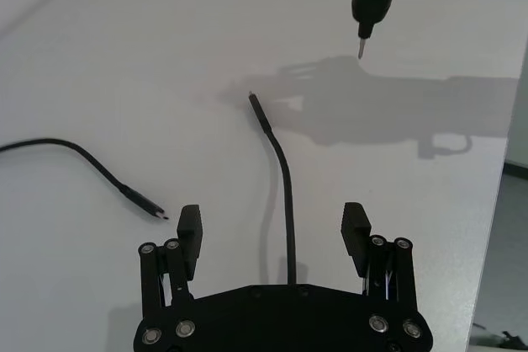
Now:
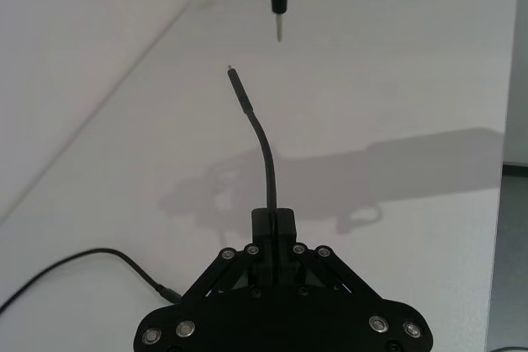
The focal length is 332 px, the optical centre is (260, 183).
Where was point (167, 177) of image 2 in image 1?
[143, 77]
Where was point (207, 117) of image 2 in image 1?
[195, 25]
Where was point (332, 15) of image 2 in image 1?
out of view
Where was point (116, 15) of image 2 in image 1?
out of view
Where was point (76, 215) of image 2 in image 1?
[24, 100]
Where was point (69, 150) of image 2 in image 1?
[20, 30]
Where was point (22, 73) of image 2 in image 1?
out of view
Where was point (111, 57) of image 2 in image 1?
out of view
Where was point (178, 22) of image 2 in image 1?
out of view
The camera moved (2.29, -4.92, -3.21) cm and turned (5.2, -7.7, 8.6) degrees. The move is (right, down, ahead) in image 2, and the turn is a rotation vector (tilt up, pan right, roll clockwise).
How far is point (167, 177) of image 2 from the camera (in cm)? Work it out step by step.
Same point in image 1: (143, 77)
Lens distortion: small
Corrected for the turn = (143, 77) rotated by (-5.2, 7.7, -8.6) degrees = (182, 127)
Disparity in y = 127 - 177 = -50 px
Pixels from centre = 127 - 183 = -56 px
Depth = (focal length × move down - pixels from centre × move ahead) / disparity = (332 × (-4.92) - (-56) × (-3.21)) / (-50) = (-1633.44 - 179.76) / (-50) = -1813.2 / (-50) = 36.3 cm
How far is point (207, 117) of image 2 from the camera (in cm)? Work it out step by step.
Same point in image 1: (195, 25)
Lens distortion: small
Corrected for the turn = (195, 25) rotated by (-5.2, 7.7, -8.6) degrees = (222, 71)
Disparity in y = 71 - 117 = -46 px
Pixels from centre = 71 - 183 = -112 px
Depth = (focal length × move down - pixels from centre × move ahead) / disparity = (332 × (-4.92) - (-112) × (-3.21)) / (-46) = (-1633.44 - 359.52) / (-46) = -1992.96 / (-46) = 43.3 cm
